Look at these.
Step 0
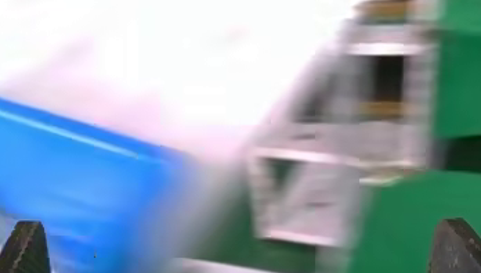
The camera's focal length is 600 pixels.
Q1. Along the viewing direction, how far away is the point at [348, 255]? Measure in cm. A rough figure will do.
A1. 69 cm

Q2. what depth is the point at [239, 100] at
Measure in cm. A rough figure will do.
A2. 48 cm

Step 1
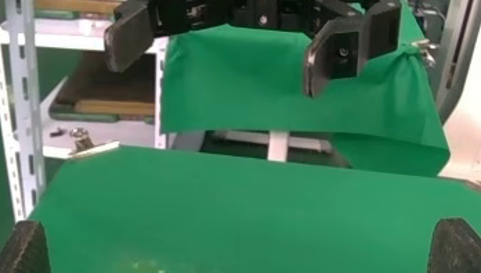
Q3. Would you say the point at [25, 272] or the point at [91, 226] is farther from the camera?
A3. The point at [91, 226]

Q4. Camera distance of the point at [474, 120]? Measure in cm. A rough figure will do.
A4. 198 cm

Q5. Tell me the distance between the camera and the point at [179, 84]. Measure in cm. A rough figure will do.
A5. 143 cm

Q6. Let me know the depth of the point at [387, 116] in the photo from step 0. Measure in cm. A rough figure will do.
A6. 177 cm

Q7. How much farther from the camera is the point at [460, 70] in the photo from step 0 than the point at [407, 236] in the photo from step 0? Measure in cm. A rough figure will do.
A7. 66 cm

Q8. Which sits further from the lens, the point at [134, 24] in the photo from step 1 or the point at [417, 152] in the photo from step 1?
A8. The point at [417, 152] in the photo from step 1

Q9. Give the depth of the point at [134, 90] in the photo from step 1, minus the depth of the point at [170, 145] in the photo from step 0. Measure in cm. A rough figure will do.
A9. 142 cm

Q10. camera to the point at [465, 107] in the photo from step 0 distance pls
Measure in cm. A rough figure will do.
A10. 142 cm

